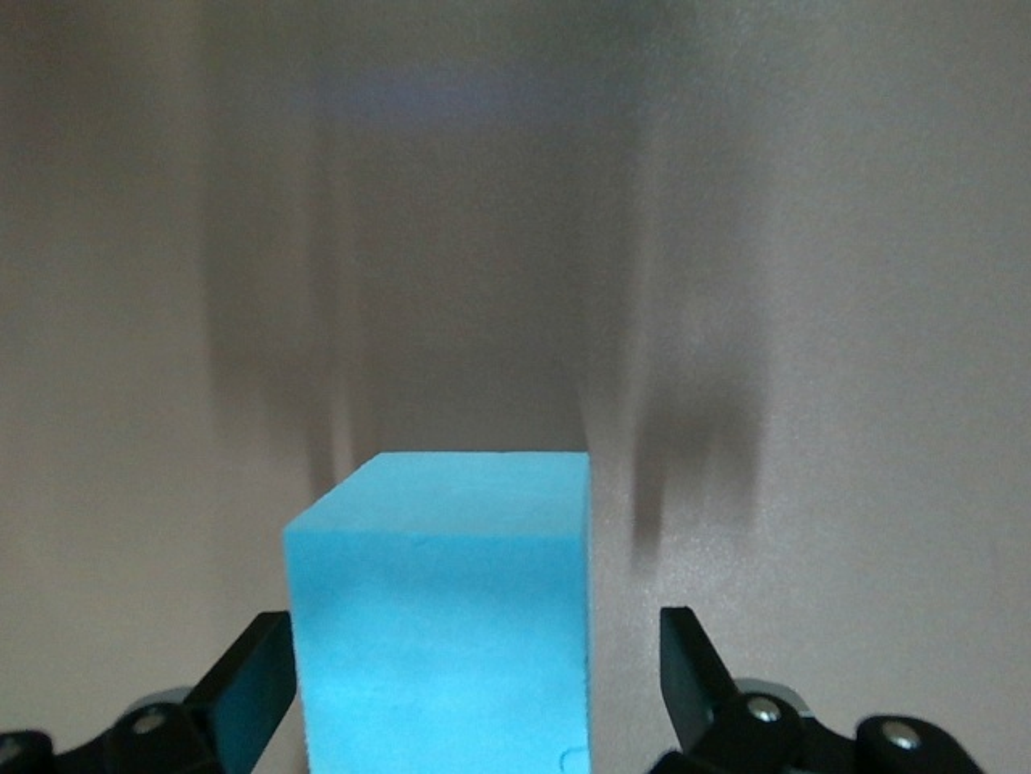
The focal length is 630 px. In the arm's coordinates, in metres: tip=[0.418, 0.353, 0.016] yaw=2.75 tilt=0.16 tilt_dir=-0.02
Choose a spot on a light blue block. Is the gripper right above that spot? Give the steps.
Light blue block: pixel (438, 568)
Spot straight below the gripper: (478, 616)
Error right in the image: about 0.001 m
Error up in the image: about 0.033 m
Image right, in the arm's axes = (cos(yaw), sin(yaw)) = (cos(2.75), sin(2.75)) = (-0.924, 0.382)
Image up, in the arm's axes = (-sin(yaw), cos(yaw)) = (-0.382, -0.924)
Move = error right * image right + error up * image up = 0.001 * (-0.924, 0.382) + 0.033 * (-0.382, -0.924) = (-0.014, -0.030) m
Target = tip + move = (0.418, 0.353) + (-0.014, -0.030) = (0.404, 0.323) m
Length of the move = sqrt((-0.014)^2 + (-0.030)^2) = 0.033 m
Lined up (within 0.02 m)? 0.033 >= 0.02, so no
